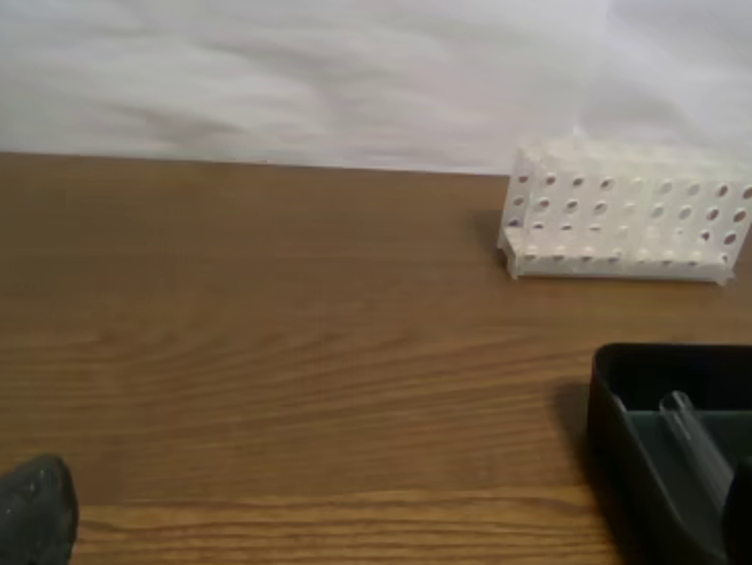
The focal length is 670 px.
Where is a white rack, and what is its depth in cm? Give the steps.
Pixel: (625, 212)
Endpoints: (629, 275), (632, 148)
Apparent span = sqrt((632 - 629)^2 + (275 - 148)^2) = 127 px
True span ≈ 9.6 cm
Distance = focal length * true span / apparent span = 670 * 9.6 / 127 = 50.6 cm
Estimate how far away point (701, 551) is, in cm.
26.1
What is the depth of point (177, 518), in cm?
29.3
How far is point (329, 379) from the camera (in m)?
0.38
